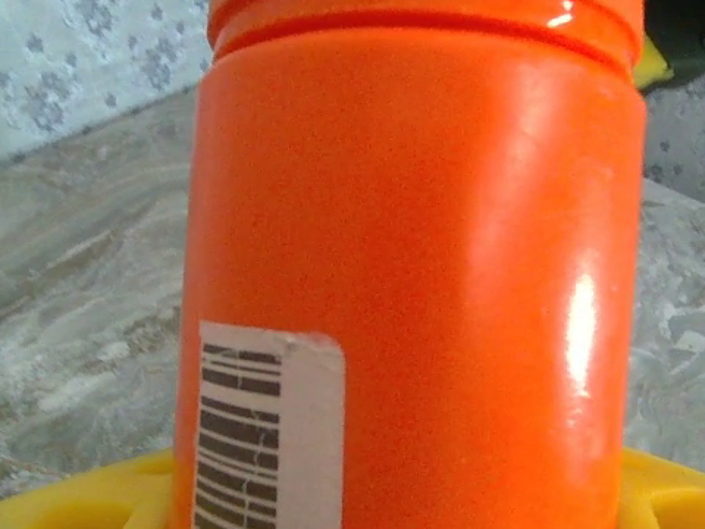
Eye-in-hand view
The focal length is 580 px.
<question>what depth is the spot at pixel (x=53, y=491) at
[centimeters]</question>
<answer>Roughly 7.2 centimeters</answer>
<question>What's the distance to the barcode label @ (x=262, y=475) from the camera position, in centimeters?</question>
<answer>Roughly 5.6 centimeters</answer>
<question>The spot at pixel (x=692, y=106) and the spot at pixel (x=691, y=291): which of them is farther from the lens?</question>
<answer>The spot at pixel (x=692, y=106)</answer>
<question>How far is the spot at pixel (x=134, y=523) from where the picture was taken, in centimeters?</question>
<answer>Roughly 6.6 centimeters</answer>
<question>Which sits in front relative to the camera, the spot at pixel (x=59, y=371) or the spot at pixel (x=207, y=466)?</question>
<answer>The spot at pixel (x=207, y=466)</answer>
<question>How far from the camera would you say the spot at pixel (x=6, y=85) is, in centimeters?</question>
<answer>Roughly 42.4 centimeters</answer>
